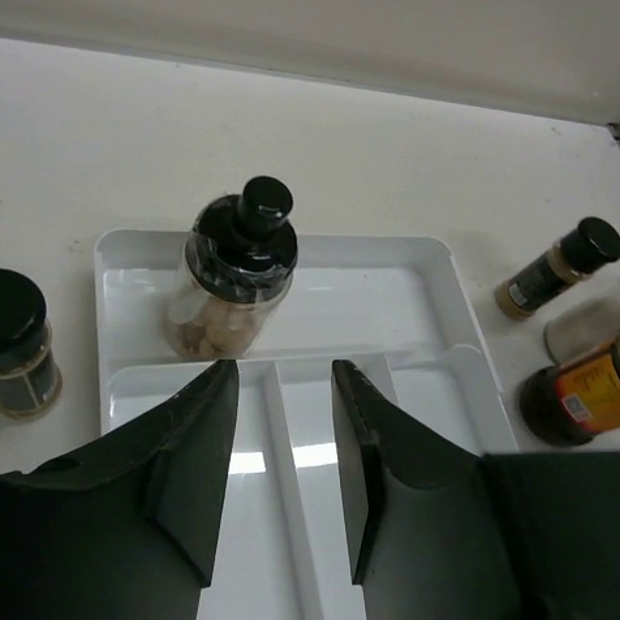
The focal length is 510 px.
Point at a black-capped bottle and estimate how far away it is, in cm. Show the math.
Position in the image: (232, 280)
Opposite edges: (183, 253), (289, 287)
Apparent size = √((289 − 183)² + (287 − 253)²) = 111 px
Physical size ≈ 6.0 cm
Depth = focal length × physical size ÷ apparent size = 510 × 6.0 ÷ 111 = 27.6 cm
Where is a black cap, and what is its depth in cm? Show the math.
Position in the image: (593, 245)
Opposite edges: (571, 266), (613, 227)
Apparent size = √((613 − 571)² + (266 − 227)²) = 57 px
Physical size ≈ 4.3 cm
Depth = focal length × physical size ÷ apparent size = 510 × 4.3 ÷ 57 = 38.5 cm
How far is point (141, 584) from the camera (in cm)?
6.7
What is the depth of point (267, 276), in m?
0.26
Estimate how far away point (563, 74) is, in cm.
61.7
